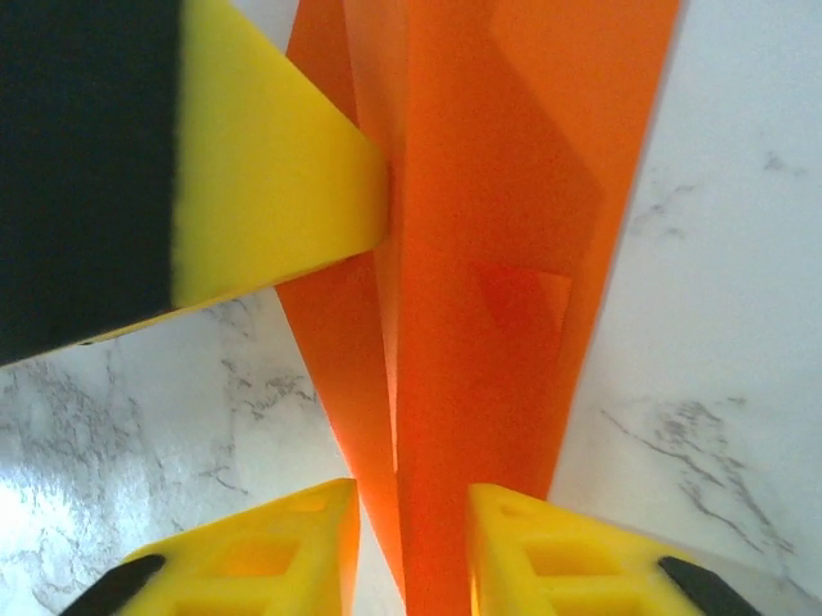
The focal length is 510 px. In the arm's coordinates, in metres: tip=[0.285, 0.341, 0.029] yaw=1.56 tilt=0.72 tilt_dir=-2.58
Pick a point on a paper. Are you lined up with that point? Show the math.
Paper: at (501, 257)
Where the gripper would land, going straight down: (441, 494)
Gap right in the picture: about 0.014 m
Gap up in the picture: about 0.049 m
Picture right, in the arm's axes = (cos(yaw), sin(yaw)) = (cos(1.56), sin(1.56)) = (0.011, 1.000)
Picture up, in the arm's axes = (-sin(yaw), cos(yaw)) = (-1.000, 0.011)
Move = gap right * picture right + gap up * picture up = 0.014 * (0.011, 1.000) + 0.049 * (-1.000, 0.011) = (-0.049, 0.015) m
Goal = tip + move = (0.285, 0.341) + (-0.049, 0.015) = (0.236, 0.356) m
Distance to move = sqrt((-0.049)^2 + 0.015^2) = 0.051 m
Lined up (within 0.02 m)? 0.051 >= 0.02, so no
